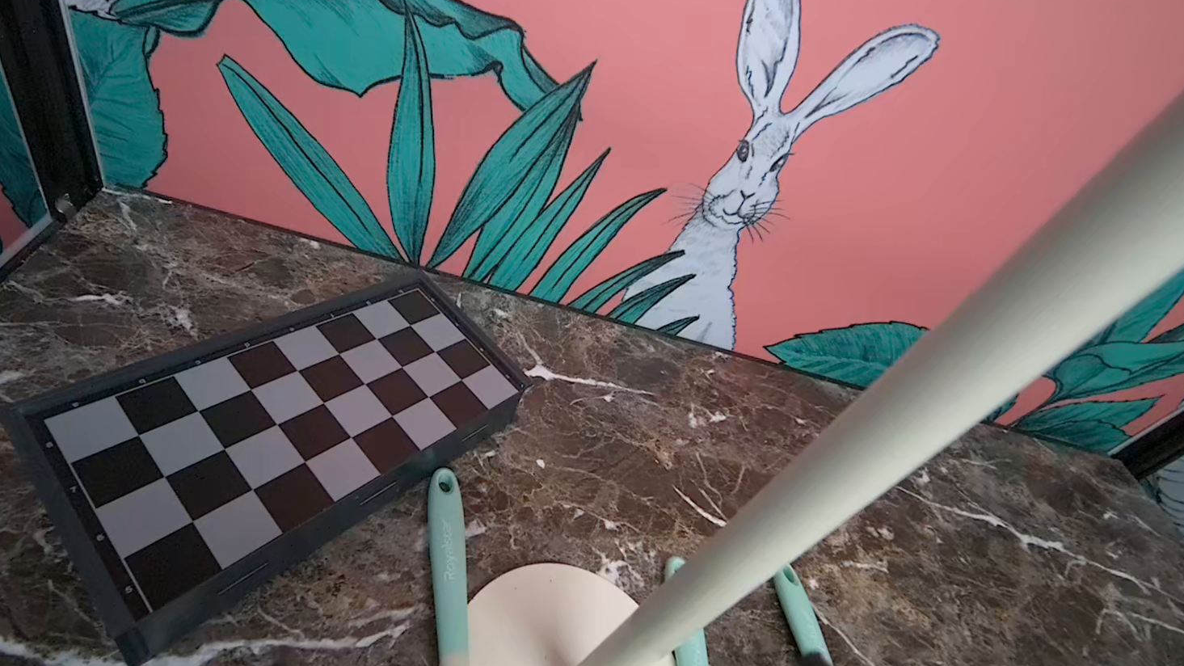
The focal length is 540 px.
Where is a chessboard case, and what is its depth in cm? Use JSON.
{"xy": [144, 630], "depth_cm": 22.1}
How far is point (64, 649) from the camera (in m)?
0.231
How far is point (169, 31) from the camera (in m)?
0.381
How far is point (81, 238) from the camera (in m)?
0.378
